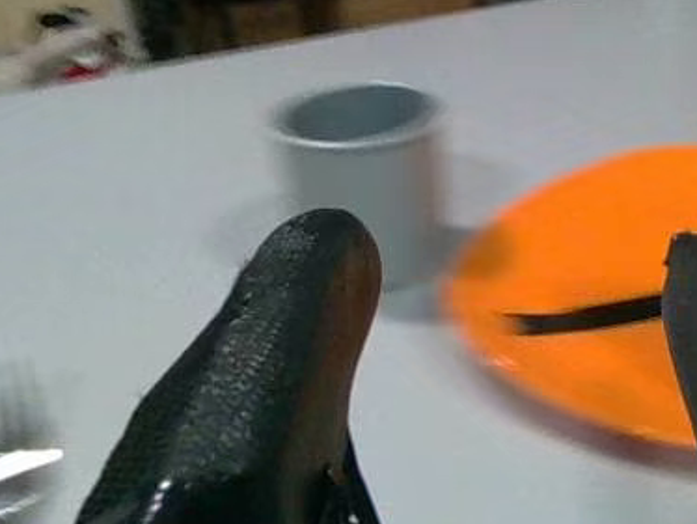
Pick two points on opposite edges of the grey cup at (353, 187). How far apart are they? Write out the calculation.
True span ≈ 7.3 cm
Edge pixels: (287, 191), (443, 182)
Apparent span = √((443 - 287)² + (191 - 182)²) = 156 px
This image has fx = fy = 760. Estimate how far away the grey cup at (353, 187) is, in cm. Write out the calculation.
Depth = focal length · true span / apparent span = 760 · 7.3 / 156 = 35.6 cm
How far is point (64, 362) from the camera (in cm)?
32.1
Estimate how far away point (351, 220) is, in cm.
9.5
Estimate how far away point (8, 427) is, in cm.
28.6
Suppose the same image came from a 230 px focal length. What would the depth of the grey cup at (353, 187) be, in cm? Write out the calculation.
Depth = focal length · true span / apparent span = 230 · 7.3 / 156 = 10.8 cm
